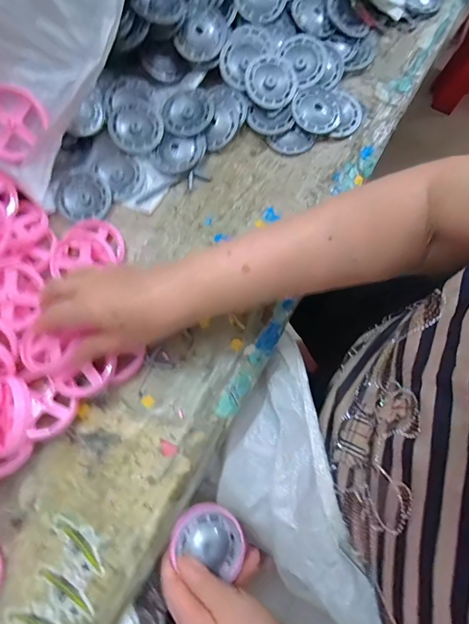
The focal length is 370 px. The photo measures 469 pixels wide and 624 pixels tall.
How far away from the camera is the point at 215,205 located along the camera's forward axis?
405 millimetres

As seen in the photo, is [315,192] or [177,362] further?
[315,192]

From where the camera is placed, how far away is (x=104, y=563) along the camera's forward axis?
328 millimetres

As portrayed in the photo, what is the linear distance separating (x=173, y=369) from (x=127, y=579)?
0.184 meters

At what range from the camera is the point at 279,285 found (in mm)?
288

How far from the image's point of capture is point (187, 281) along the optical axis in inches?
10.93

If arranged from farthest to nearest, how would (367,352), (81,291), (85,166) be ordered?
(85,166) > (367,352) > (81,291)

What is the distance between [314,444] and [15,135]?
40.8 cm

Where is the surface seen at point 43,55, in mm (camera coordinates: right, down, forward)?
(-179, -240, 349)

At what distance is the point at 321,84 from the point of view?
1.405 ft

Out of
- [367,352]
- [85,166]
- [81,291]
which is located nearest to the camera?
[81,291]

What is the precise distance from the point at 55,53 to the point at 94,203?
138 millimetres

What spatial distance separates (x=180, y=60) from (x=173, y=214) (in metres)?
0.181

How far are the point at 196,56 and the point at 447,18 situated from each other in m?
0.312

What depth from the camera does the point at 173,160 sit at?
0.408 m

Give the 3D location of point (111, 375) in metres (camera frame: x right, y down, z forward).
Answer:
(-0.117, 0.060, 0.354)

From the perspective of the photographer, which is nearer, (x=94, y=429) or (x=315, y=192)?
(x=94, y=429)

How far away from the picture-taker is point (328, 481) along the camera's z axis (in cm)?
32.3

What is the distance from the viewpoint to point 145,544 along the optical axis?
0.331 metres

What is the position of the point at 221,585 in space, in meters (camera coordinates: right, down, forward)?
(-0.010, 0.225, 0.306)

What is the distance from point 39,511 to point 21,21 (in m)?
0.442

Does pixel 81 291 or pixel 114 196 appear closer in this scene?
pixel 81 291

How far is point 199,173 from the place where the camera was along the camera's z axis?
40.9 centimetres
